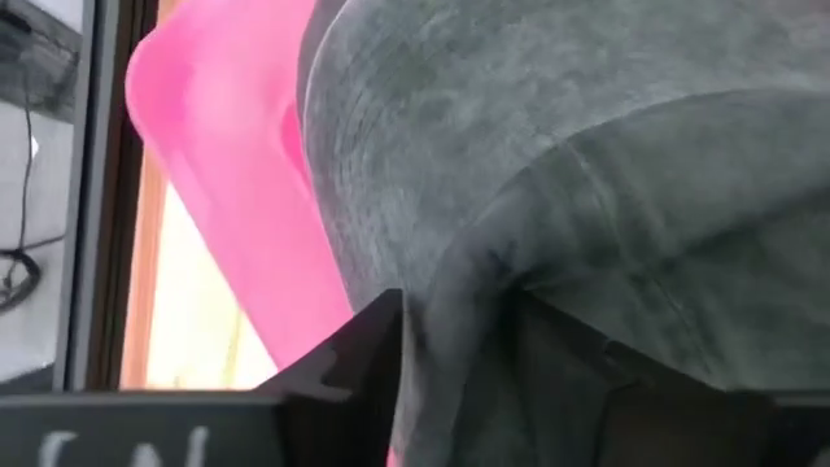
What's the distance from the claw tips to the dark grey hat? A rough figure will do.
Answer: 0.05m
